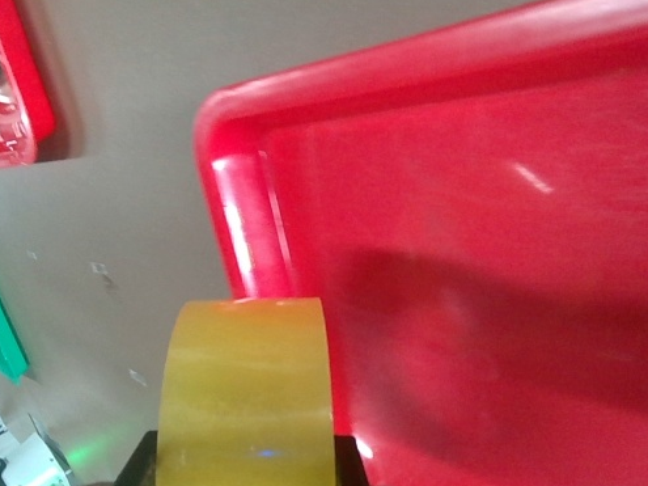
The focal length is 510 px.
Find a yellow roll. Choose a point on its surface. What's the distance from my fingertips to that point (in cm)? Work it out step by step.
Where the fingertips would meet: pixel (254, 461), depth: about 16.4 cm
Yellow roll: pixel (246, 434), depth: about 13.7 cm
Forward = object depth - fingertip depth = 13.7 - 16.4 = -2.7 cm
Right of the fingertips: about 0.0 cm
Down from the fingertips: about -1.7 cm
Distance = sqrt(forward^2 + right^2 + down^2) = sqrt((-2.7)^2 + 0.0^2 + (-1.7)^2) = 3.2 cm
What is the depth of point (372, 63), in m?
0.178
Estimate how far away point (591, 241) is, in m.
0.172
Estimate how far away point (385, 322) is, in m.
0.256
